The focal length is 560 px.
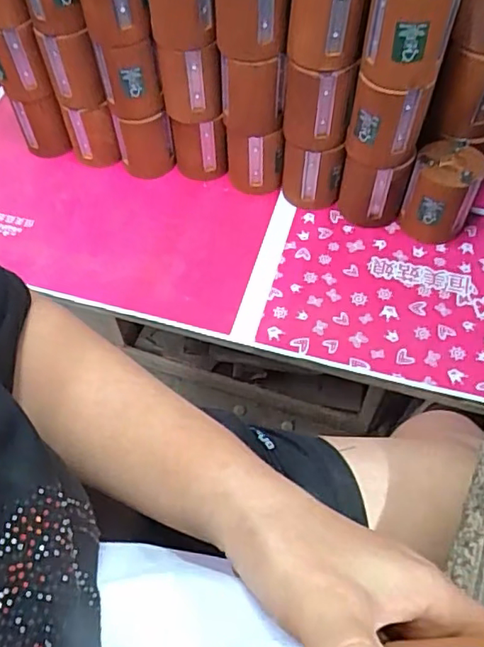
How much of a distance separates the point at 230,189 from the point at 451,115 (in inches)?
11.36

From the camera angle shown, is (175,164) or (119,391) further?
(175,164)

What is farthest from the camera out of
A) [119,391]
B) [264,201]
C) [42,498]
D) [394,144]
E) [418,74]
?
[264,201]

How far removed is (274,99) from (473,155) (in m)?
0.25

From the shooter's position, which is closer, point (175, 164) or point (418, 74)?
point (418, 74)

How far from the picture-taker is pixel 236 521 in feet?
0.69

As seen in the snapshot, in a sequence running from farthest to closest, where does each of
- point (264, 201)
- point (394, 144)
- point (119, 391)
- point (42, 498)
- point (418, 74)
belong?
1. point (264, 201)
2. point (394, 144)
3. point (418, 74)
4. point (119, 391)
5. point (42, 498)

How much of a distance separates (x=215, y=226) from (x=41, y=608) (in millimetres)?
612

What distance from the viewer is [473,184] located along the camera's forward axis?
2.214ft

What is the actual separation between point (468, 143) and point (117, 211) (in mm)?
450

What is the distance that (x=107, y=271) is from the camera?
696 millimetres

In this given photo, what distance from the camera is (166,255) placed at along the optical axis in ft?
2.34

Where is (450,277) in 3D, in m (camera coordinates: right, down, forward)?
(0.251, -0.056, 0.698)

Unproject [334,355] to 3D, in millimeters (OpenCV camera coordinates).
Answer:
(103, 35, 638)

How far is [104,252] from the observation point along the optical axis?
28.00 inches

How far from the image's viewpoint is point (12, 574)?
6.55 inches

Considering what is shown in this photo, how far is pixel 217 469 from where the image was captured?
8.86 inches

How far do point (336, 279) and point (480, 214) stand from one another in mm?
216

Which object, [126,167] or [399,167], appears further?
[126,167]

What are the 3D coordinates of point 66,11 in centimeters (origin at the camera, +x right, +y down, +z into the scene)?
(-20.2, -36.1, 62.0)

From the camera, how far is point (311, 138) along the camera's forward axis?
0.67 meters

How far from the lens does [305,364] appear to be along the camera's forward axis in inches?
25.39

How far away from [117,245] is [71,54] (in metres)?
0.24
